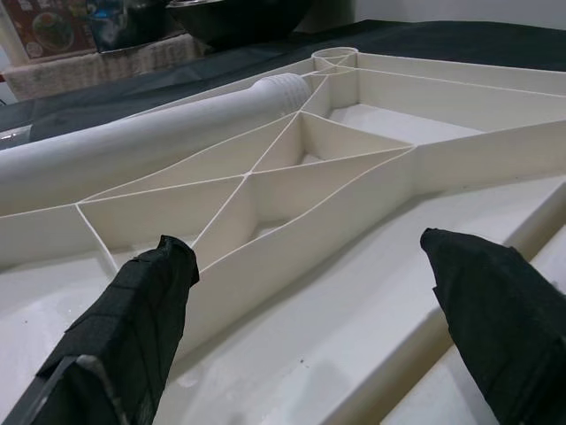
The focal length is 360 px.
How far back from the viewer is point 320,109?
308 millimetres

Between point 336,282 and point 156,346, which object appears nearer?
point 156,346

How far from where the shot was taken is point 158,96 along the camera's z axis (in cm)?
45.7

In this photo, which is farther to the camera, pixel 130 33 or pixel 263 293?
pixel 130 33

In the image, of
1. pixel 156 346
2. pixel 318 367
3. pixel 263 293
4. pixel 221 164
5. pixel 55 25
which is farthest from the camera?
pixel 55 25

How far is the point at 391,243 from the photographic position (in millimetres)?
178

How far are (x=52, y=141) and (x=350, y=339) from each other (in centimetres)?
20.6

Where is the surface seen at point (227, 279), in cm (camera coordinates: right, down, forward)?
(-2.3, 2.7, 14.6)

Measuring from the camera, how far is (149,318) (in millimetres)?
74

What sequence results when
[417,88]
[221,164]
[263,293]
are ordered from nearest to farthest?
[263,293] < [221,164] < [417,88]

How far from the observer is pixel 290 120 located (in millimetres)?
256

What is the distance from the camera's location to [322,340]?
0.453 feet

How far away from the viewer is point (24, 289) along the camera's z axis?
0.622 ft

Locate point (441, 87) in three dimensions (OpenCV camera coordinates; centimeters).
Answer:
(12.0, -9.6, 28.0)

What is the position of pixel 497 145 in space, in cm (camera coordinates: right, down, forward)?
(11.1, -3.5, 19.1)

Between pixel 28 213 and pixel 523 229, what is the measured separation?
0.247m

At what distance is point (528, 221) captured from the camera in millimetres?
163

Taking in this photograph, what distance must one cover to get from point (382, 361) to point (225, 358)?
5.8cm

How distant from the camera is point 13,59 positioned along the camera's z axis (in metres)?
0.868

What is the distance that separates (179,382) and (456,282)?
0.335 ft

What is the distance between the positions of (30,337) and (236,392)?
4.11 inches

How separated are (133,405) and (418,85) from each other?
29.8 centimetres

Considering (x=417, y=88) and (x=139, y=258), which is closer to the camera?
(x=139, y=258)
